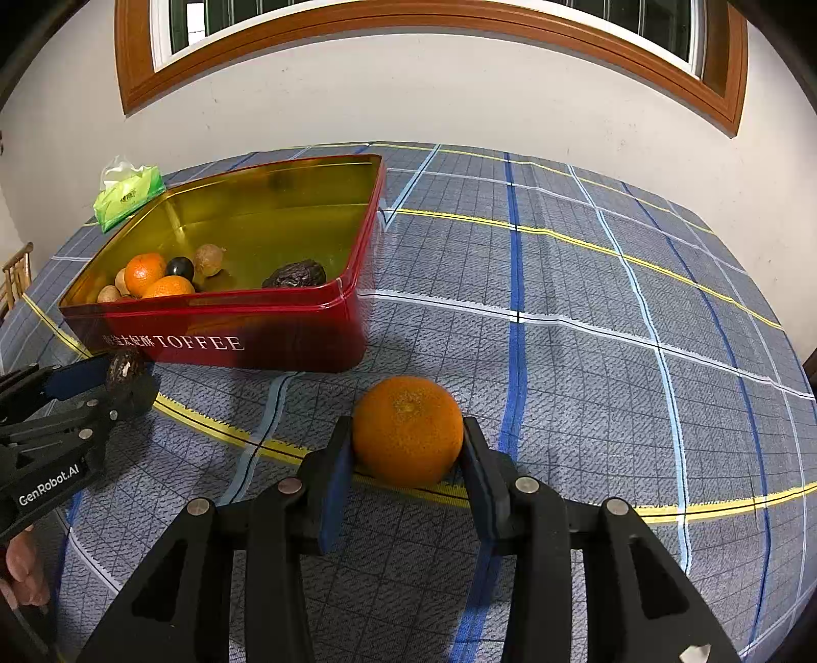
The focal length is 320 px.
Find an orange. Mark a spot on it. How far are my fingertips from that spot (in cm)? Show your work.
Where the fingertips would meet: pixel (410, 432), depth: about 12.9 cm
Orange: pixel (407, 424), depth: about 9.9 cm
Forward = object depth - fingertip depth = 9.9 - 12.9 = -3.0 cm
Right of the fingertips: about -0.1 cm
Down from the fingertips: about -1.1 cm
Straight-line distance = sqrt(forward^2 + right^2 + down^2) = sqrt((-3.0)^2 + (-0.1)^2 + (-1.1)^2) = 3.2 cm
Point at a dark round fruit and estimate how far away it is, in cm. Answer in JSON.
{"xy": [179, 265], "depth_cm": 17.5}
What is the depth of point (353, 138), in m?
0.524
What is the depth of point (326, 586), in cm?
8.8
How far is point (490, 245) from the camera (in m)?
0.223
